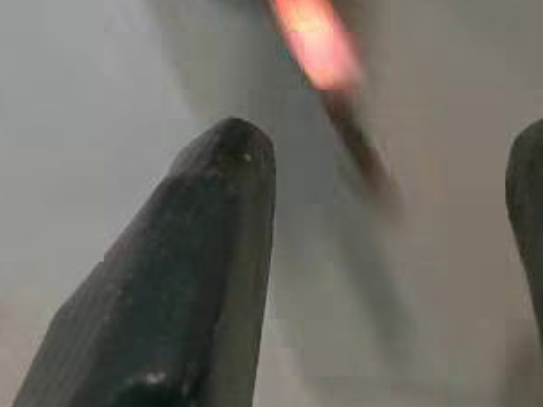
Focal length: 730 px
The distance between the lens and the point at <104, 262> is 75 millimeters.
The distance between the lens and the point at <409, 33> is 117 millimeters.
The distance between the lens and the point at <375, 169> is 132 millimeters.
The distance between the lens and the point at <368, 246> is 148 millimeters.
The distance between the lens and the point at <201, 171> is 83 millimeters.
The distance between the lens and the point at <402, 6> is 116 millimeters.
